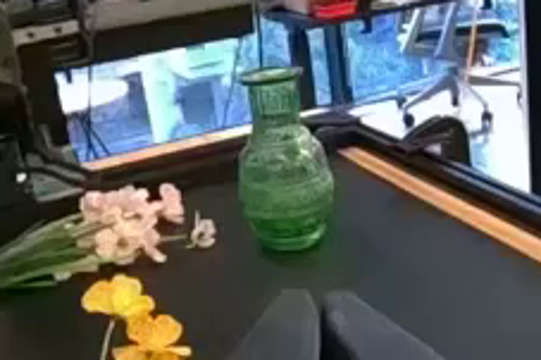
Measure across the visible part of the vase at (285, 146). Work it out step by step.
Physical size ≈ 14.1 cm
Endpoints: (285, 67), (285, 251)
Size in pixels = 251 - 67 = 184 px
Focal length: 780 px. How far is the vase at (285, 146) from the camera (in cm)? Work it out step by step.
Distance = focal length * physical size / size in pixels = 780 * 14.1 / 184 = 59.8 cm
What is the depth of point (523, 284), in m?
0.516
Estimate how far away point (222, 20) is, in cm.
117.6
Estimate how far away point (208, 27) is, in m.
1.176
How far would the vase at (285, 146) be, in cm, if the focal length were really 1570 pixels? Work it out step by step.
Distance = focal length * physical size / size in pixels = 1570 * 14.1 / 184 = 120.3 cm
